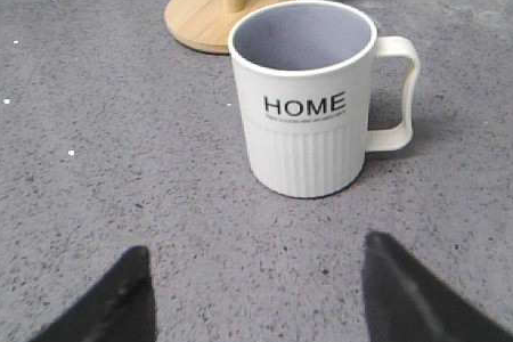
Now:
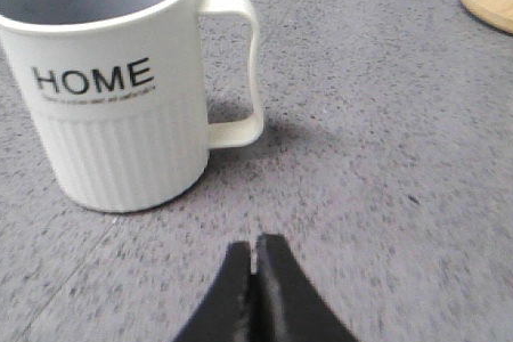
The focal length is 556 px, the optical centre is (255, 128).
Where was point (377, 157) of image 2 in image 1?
[113, 181]
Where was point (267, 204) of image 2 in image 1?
[30, 244]
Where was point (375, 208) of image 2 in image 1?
[112, 220]
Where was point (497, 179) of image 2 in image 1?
[194, 173]
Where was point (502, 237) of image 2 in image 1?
[196, 214]
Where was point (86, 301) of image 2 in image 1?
out of view
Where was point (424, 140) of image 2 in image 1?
[146, 157]
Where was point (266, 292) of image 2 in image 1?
on the gripper
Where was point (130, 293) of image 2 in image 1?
out of view
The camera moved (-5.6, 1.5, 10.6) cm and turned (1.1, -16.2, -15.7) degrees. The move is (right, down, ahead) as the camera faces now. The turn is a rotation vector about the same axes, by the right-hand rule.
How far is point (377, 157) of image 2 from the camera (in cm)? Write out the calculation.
Same point in image 1: (113, 181)
Lens distortion: small
With the camera's turn undone = (113, 181) rotated by (-1.1, 16.2, 15.7) degrees = (261, 172)
Disparity in x = 261 - 377 = -116 px
Pixels from centre = 261 - 255 = 6 px
Depth = (focal length * move right - pixels from centre * move ahead) / disparity = (556 * (-5.6) - 6 * 10.6) / (-116) = (-3113.6 - 63.6) / (-116) = -3177.2 / (-116) = 27.4 cm
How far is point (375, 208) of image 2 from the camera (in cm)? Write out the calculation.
Same point in image 1: (112, 220)
Lens distortion: small
With the camera's turn undone = (112, 220) rotated by (-1.1, 16.2, 15.7) degrees = (250, 208)
Disparity in x = 250 - 375 = -125 px
Pixels from centre = 250 - 255 = -5 px
Depth = (focal length * move right - pixels from centre * move ahead) / disparity = (556 * (-5.6) - (-5) * 10.6) / (-125) = (-3113.6 - (-53)) / (-125) = -3060.6 / (-125) = 24.5 cm
